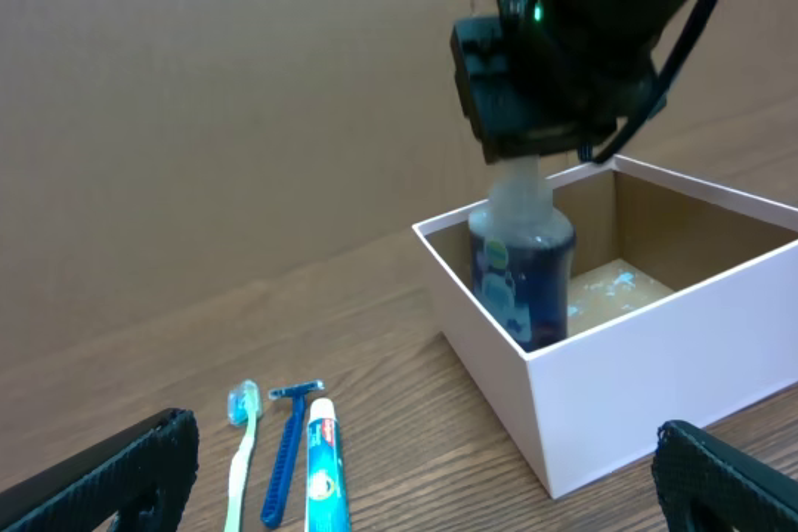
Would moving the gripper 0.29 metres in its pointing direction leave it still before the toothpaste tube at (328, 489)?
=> nope
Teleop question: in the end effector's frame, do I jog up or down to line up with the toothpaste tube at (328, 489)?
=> down
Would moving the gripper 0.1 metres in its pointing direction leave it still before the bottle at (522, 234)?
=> yep
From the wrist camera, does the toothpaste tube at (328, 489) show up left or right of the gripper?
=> left
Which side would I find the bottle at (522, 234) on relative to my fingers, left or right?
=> right
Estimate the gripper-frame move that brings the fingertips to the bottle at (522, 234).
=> right by 0.059 metres; down by 0.038 metres; forward by 0.200 metres
